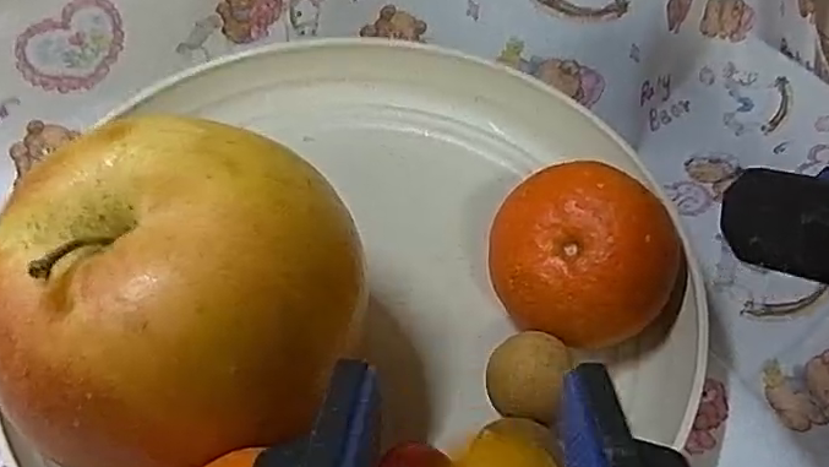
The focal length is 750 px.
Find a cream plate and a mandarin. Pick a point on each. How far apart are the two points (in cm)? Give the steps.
Cream plate: pixel (419, 156), depth ≈ 24.8 cm
Mandarin: pixel (584, 254), depth ≈ 18.5 cm
Difference across the image ≈ 5.2 cm
Depth difference = 24.8 - 18.5 = 6.3 cm
Distance = √(difference across the image² + depth difference²) = √(5.2² + 6.3²) = 8.2 cm
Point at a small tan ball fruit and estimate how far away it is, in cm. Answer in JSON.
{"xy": [529, 376], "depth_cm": 17.5}
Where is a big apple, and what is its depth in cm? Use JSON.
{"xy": [168, 297], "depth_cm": 12.3}
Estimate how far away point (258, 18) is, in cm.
24.6
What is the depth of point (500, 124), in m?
0.253
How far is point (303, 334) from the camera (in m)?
0.138
